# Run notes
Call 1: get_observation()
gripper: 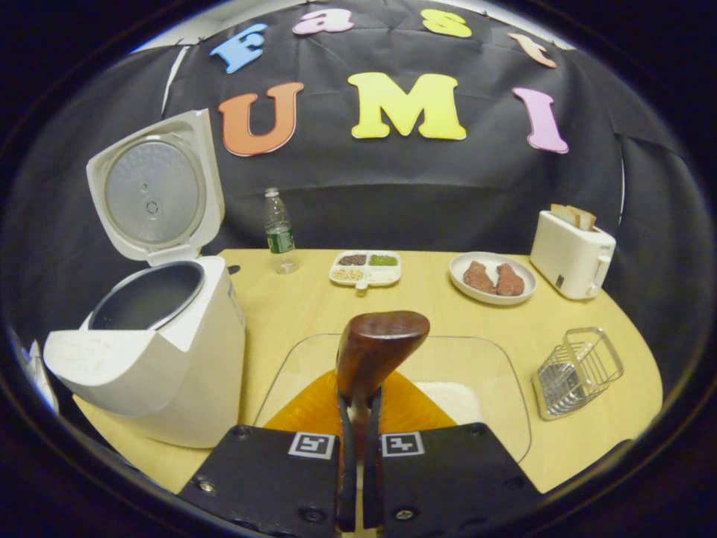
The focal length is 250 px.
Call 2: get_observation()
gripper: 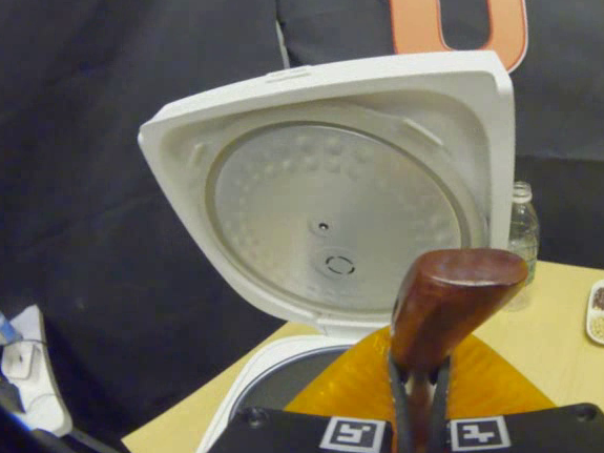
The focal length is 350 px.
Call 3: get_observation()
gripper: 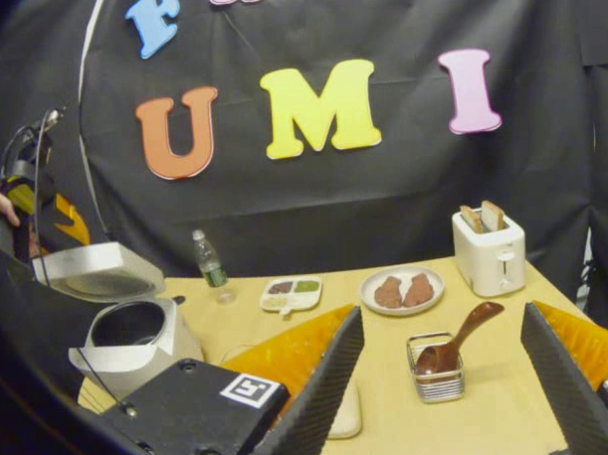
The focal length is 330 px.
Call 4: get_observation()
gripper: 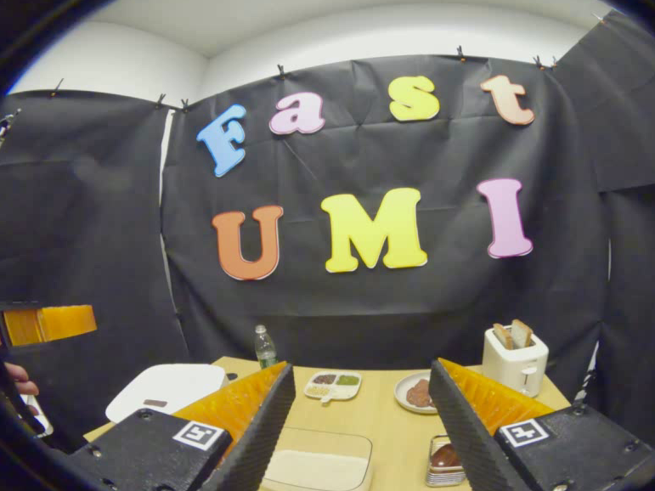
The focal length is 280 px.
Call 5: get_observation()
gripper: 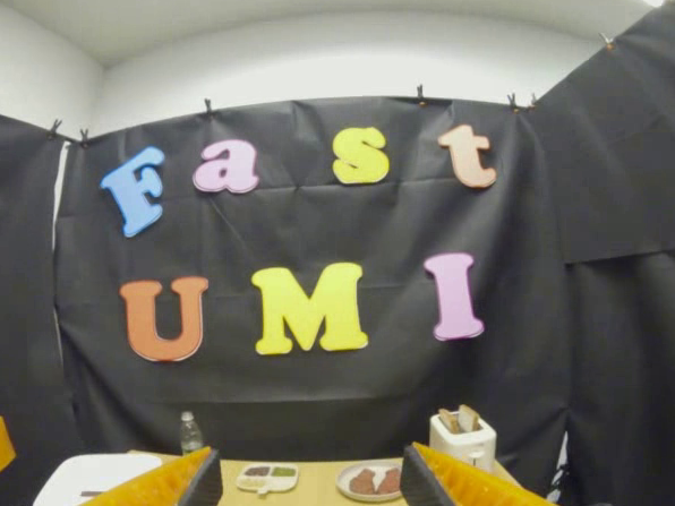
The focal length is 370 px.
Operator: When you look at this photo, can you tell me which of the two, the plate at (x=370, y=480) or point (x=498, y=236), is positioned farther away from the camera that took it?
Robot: Point (x=498, y=236).
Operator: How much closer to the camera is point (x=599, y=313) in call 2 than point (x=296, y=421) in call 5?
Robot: 671 mm.
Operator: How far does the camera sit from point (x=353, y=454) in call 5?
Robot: Approximately 968 mm.
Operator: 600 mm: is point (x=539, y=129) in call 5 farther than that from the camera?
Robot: Yes.
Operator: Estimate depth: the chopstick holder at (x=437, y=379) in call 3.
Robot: Approximately 374 mm.
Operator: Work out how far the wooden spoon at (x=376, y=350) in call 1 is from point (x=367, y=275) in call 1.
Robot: Approximately 434 mm.
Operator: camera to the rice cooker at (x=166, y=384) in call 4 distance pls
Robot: Approximately 437 mm.
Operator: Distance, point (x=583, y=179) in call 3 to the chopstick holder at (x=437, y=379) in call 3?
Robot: Approximately 897 mm.
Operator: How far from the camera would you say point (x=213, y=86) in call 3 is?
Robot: Approximately 899 mm.
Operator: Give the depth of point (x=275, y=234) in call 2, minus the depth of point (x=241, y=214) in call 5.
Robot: -930 mm.
